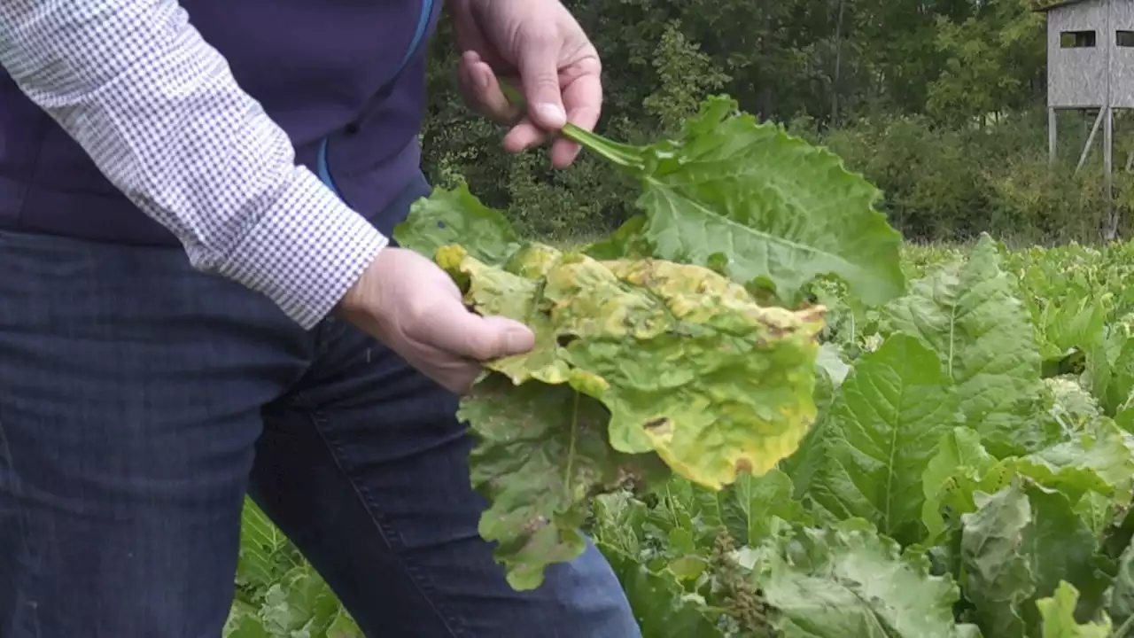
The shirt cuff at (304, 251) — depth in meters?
1.32m
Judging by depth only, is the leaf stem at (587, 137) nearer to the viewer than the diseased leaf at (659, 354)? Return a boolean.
false
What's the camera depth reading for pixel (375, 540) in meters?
1.65m
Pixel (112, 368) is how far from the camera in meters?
1.43m
